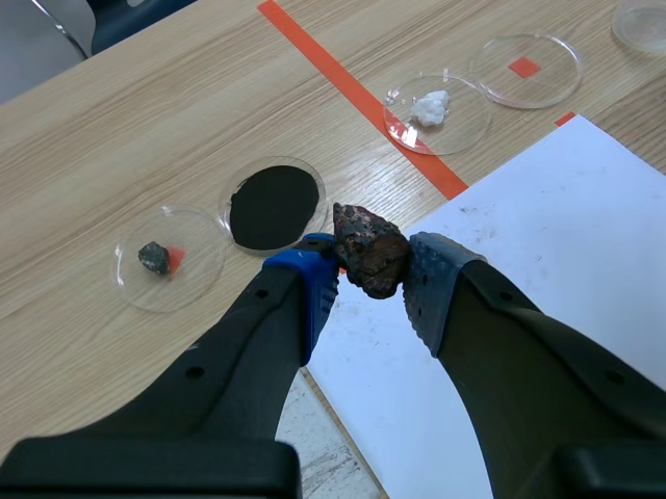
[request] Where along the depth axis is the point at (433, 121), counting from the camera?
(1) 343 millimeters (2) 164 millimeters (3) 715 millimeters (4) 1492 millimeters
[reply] 1
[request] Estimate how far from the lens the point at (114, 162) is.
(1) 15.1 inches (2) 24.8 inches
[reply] 1
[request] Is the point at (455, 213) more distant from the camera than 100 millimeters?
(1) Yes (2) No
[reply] 1
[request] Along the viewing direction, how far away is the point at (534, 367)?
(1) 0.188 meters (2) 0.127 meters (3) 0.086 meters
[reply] 3
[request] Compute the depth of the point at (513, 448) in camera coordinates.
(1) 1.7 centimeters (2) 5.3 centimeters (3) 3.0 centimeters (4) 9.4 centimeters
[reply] 4
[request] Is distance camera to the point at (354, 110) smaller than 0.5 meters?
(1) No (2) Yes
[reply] 2
